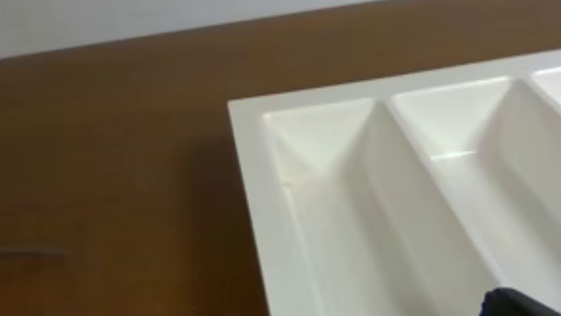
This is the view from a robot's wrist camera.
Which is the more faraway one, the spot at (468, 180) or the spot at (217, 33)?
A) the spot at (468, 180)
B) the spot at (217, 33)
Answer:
B
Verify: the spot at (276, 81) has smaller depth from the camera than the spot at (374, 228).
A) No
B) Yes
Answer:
A
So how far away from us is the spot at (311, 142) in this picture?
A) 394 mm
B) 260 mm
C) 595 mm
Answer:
A
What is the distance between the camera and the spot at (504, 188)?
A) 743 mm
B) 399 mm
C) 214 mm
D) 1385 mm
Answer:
B
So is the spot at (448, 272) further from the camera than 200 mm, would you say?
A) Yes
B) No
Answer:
A
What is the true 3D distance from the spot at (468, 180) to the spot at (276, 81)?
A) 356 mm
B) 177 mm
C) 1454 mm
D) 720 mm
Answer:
B
